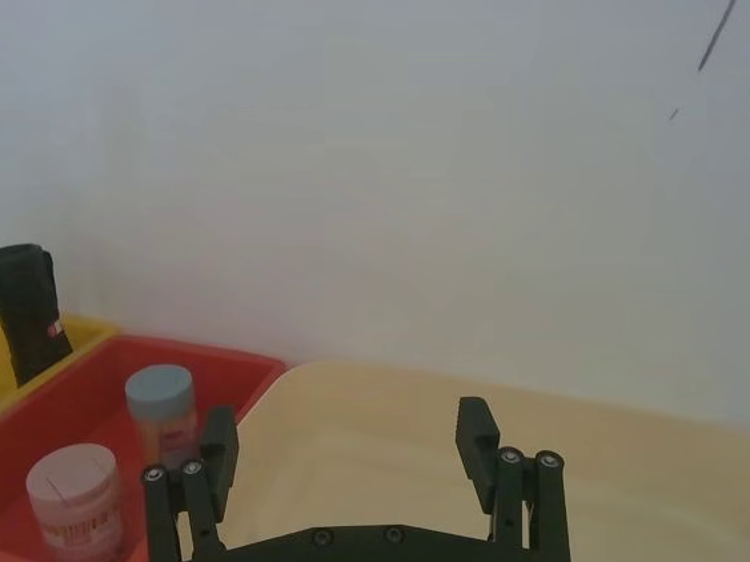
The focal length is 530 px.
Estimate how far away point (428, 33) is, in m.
0.329
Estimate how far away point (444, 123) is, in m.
0.349
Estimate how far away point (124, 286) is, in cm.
49.7
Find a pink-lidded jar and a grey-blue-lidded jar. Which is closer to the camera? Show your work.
Pink-lidded jar: at (73, 485), depth: about 29.6 cm
Grey-blue-lidded jar: at (159, 392), depth: about 38.1 cm
Compare the depths: 29.6 < 38.1
Answer: pink-lidded jar
